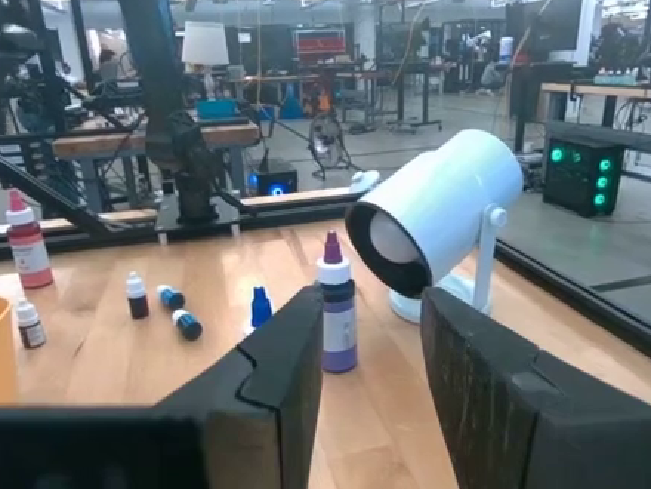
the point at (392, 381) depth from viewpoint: 38 centimeters.
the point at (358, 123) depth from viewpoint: 416 centimeters.
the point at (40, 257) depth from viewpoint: 58 centimeters.
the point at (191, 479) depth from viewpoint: 4 centimeters.
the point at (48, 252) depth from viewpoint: 68 centimeters.
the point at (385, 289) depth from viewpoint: 53 centimeters.
